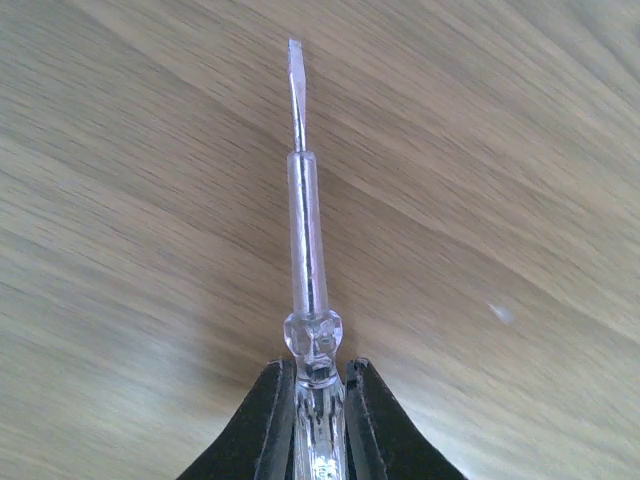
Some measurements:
Query: is the spot at pixel (96, 260) further away than 0.15 m from cam
Result: No.
Query: Distance of the flat-blade screwdriver at (305, 221) from the lens? Use metres. Tell me briefly.
Result: 0.09 m or so.
Query: The spot at pixel (403, 231): more than 0.054 m from the lens or not?
Result: Yes.
Query: how far away is the spot at pixel (560, 380) from the camera in this shot
Use metres. Tell me briefly.
Result: Approximately 0.11 m.
Query: What is the distance between the spot at pixel (560, 380) and the spot at pixel (471, 292), measured point to point? Use metres. Tell me briefly.
Result: Looks like 0.04 m.
